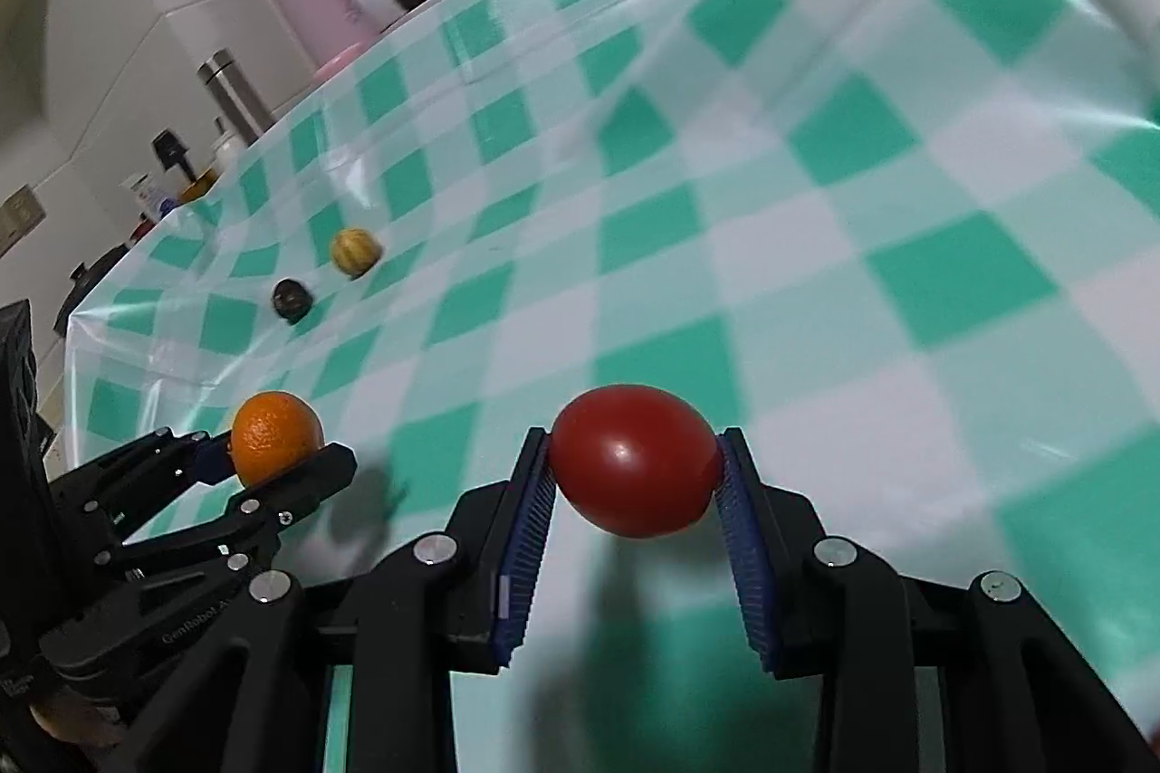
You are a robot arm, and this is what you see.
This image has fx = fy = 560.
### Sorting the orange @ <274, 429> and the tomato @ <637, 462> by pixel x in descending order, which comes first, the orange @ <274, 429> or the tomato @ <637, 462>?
the tomato

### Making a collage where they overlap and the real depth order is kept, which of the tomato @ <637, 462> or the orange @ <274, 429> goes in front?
the tomato

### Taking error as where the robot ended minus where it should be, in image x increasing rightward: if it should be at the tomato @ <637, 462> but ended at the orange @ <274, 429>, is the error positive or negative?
negative

